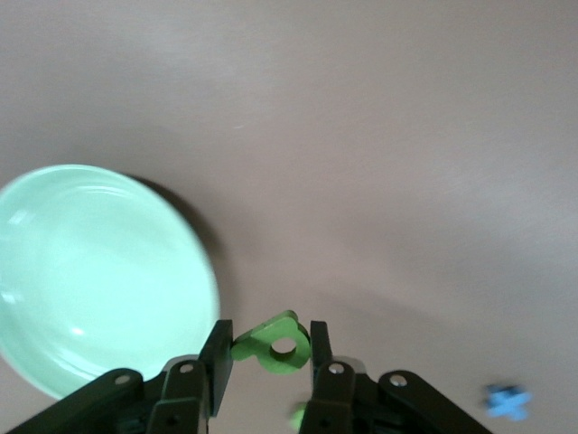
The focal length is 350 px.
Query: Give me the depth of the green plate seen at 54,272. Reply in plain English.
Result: Close to 28.8 centimeters.
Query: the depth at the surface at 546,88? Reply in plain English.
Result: Roughly 22.4 centimeters.
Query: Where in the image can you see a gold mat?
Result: The camera can't see the gold mat from here.
